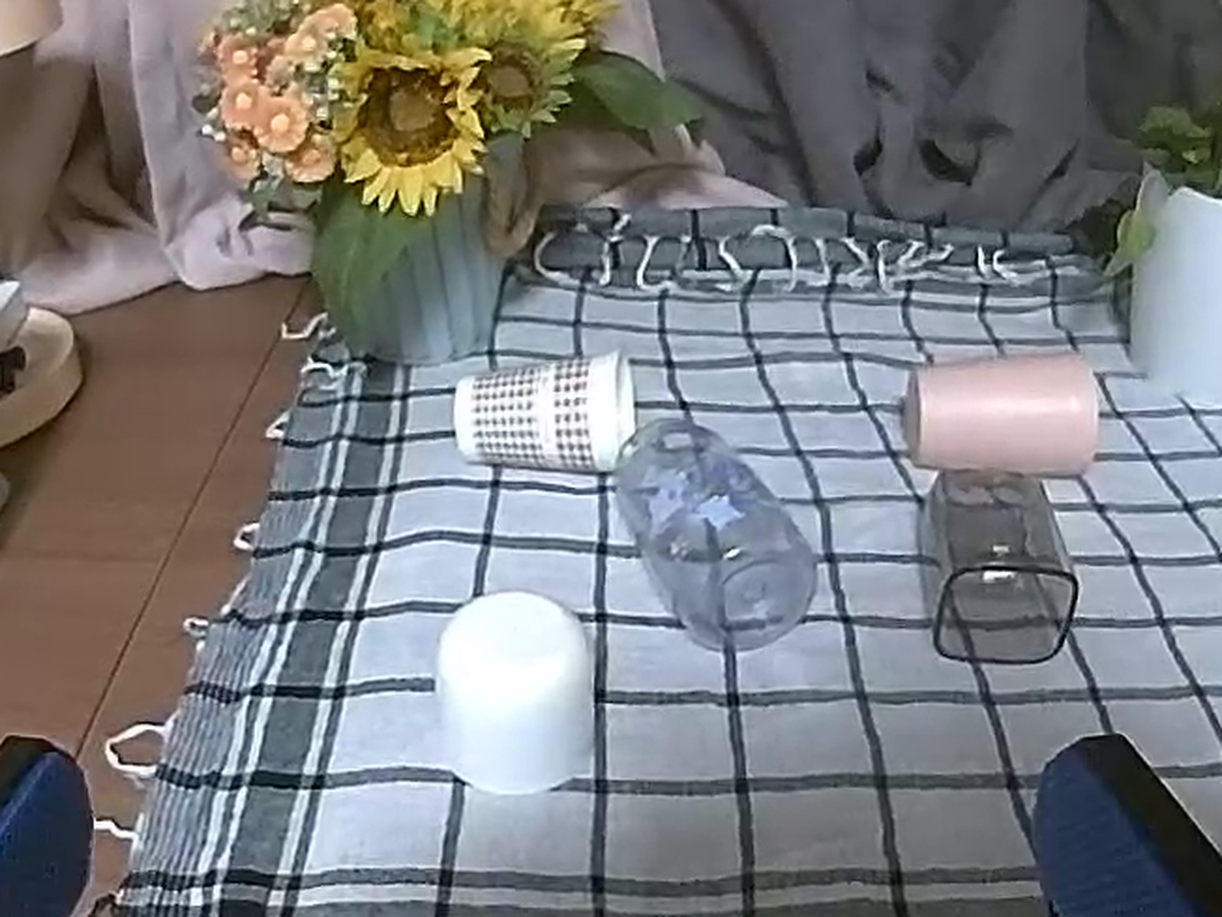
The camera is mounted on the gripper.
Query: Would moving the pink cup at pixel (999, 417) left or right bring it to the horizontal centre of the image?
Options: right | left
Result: left
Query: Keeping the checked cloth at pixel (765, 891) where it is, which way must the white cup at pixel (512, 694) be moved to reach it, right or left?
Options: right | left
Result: right
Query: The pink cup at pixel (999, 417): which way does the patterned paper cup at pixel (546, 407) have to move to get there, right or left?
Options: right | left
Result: right
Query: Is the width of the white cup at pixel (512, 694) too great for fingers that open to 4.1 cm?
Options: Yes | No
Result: Yes
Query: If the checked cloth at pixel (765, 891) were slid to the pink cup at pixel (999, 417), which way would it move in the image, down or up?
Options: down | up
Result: up
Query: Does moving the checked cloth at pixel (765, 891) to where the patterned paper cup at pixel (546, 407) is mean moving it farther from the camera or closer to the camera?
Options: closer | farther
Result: farther
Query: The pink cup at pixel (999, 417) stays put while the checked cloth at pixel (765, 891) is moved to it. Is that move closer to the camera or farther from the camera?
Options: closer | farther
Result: farther
